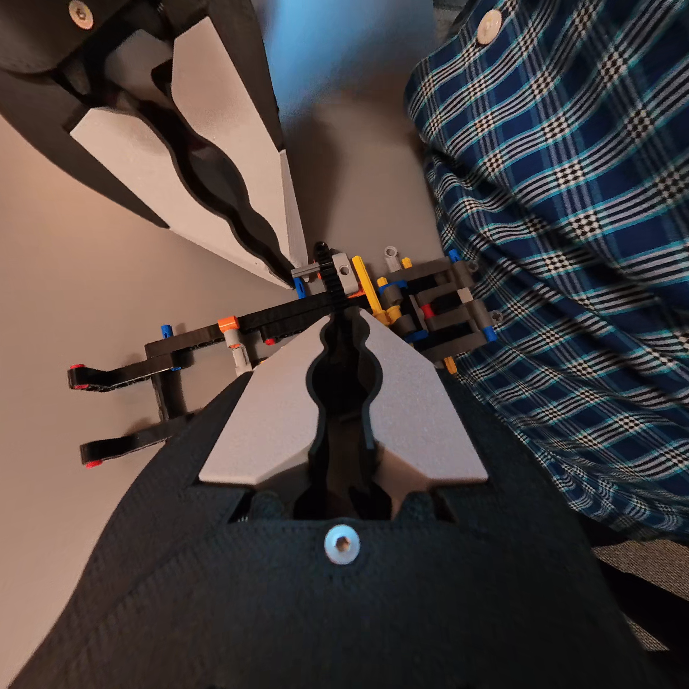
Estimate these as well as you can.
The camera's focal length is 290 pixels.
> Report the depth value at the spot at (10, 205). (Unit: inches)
7.1 inches
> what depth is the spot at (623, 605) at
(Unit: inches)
10.0 inches
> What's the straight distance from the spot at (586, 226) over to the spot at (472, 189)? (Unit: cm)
6.7 centimetres
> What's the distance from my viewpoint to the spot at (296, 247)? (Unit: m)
0.151 metres
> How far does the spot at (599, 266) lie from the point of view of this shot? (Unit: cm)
10.9 centimetres
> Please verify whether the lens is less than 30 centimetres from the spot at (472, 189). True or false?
true
